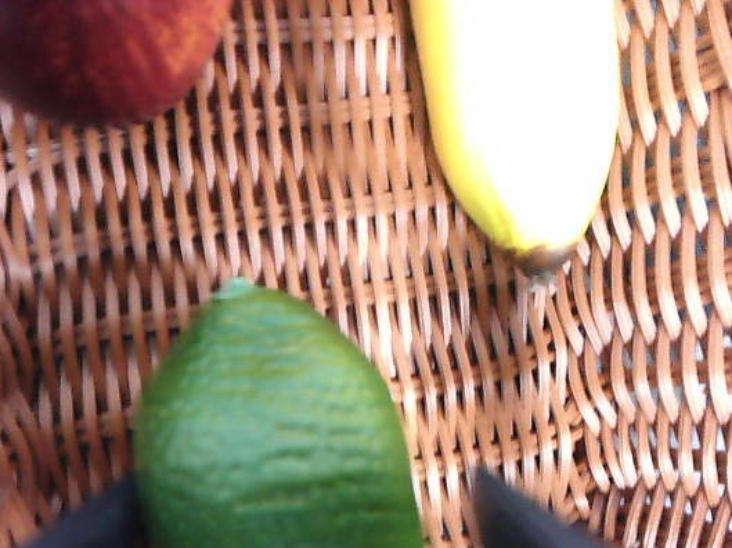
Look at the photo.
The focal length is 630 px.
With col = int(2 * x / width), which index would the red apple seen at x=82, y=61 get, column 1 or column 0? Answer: column 0
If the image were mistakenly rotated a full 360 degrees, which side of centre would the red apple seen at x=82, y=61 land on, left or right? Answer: left
